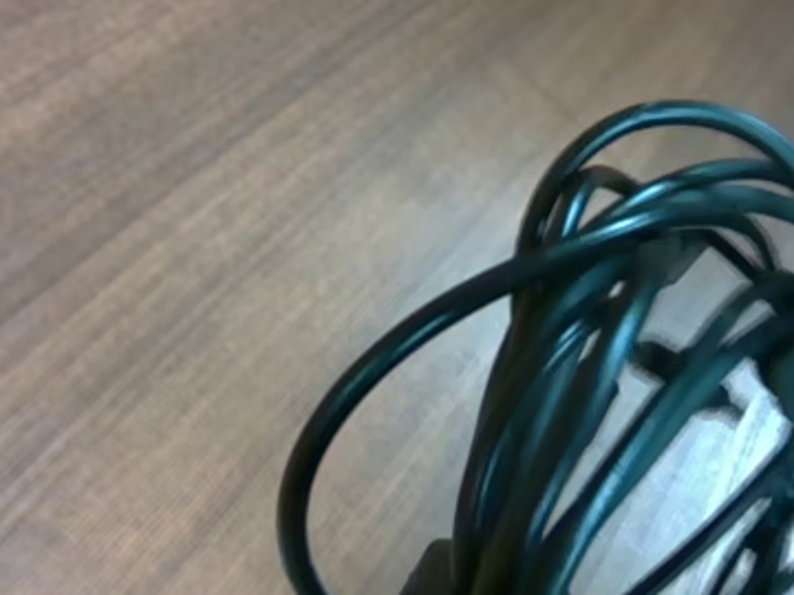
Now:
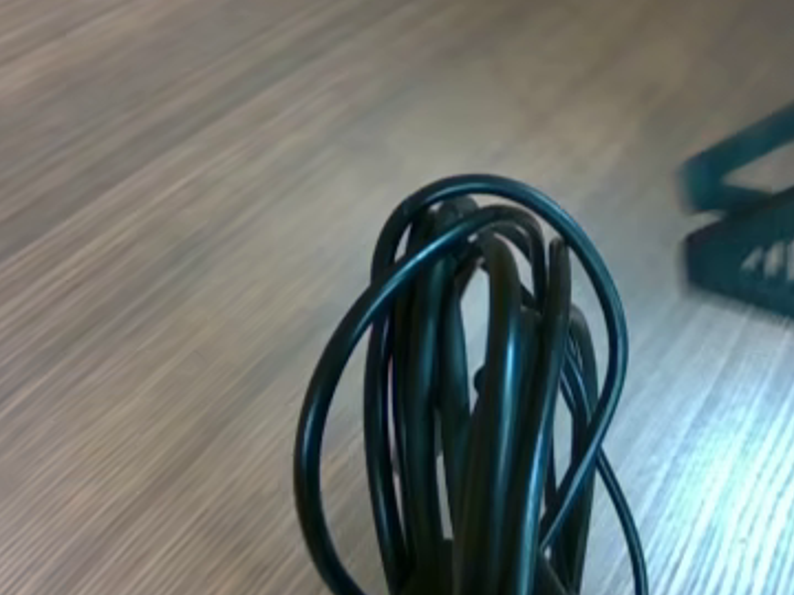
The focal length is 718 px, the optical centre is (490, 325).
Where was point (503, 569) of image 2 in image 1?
on the gripper
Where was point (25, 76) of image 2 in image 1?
[45, 109]
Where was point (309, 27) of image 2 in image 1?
[329, 40]
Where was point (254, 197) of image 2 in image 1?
[284, 217]
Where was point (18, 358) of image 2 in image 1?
[54, 400]
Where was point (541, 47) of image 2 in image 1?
[565, 44]
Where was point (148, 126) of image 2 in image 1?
[172, 152]
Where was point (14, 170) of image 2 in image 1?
[39, 207]
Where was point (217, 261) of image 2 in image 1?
[250, 286]
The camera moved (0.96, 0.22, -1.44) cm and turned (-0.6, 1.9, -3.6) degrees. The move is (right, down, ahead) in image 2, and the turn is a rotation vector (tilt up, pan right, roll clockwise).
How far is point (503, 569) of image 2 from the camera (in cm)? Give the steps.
In image 1: it moves with the camera, so can't triangulate
Estimated depth ≈ 7.5 cm
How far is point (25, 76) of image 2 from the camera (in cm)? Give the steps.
In image 1: (45, 109)
Lens distortion: small
With the camera's turn undone = (45, 109) rotated by (0.6, -1.9, 3.6) degrees = (25, 67)
Disparity in y = 67 - 76 = -9 px, too small to triangulate
Estimated depth ≈ 28.8 cm
